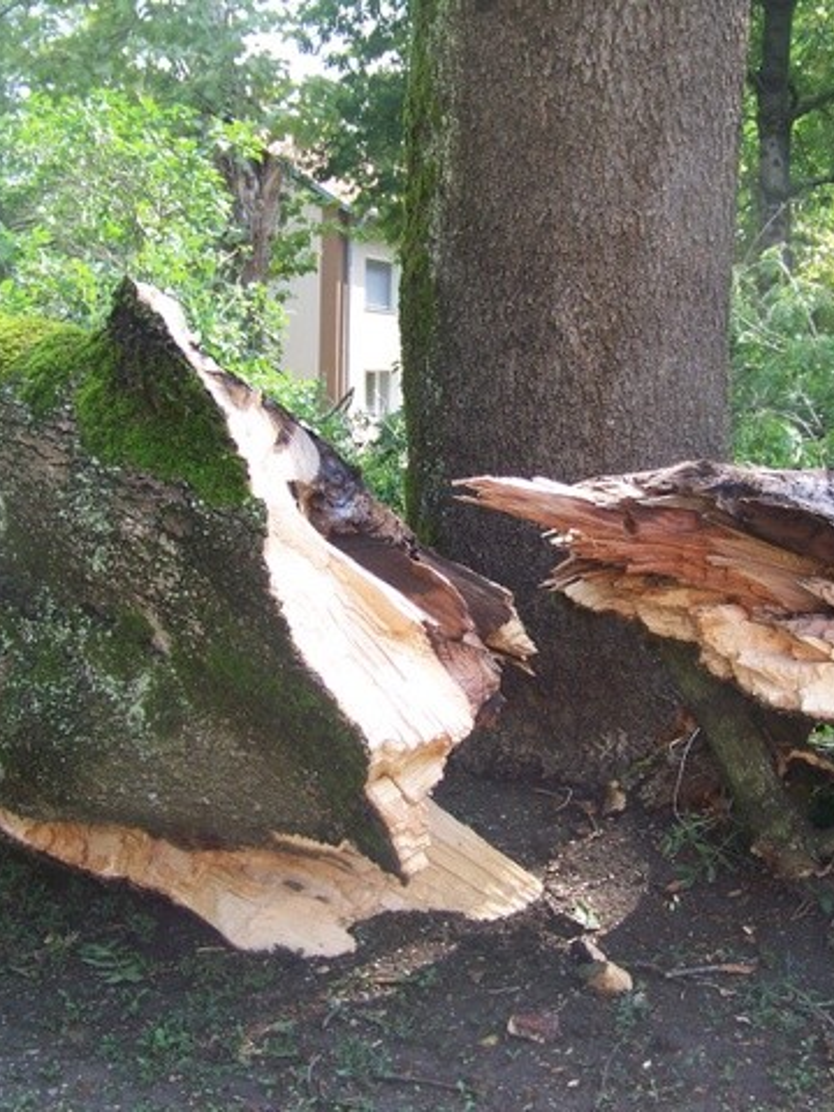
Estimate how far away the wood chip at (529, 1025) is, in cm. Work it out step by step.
Edges: (505, 1028), (559, 1026)
Physical span ≈ 11.0 cm
Apparent span = √((559 − 505)² + (1028 − 1026)²) = 54 px
Focal length ≈ 1220 px
Depth = focal length × physical span / apparent span = 1220 × 11.0 / 54 = 248.5 cm
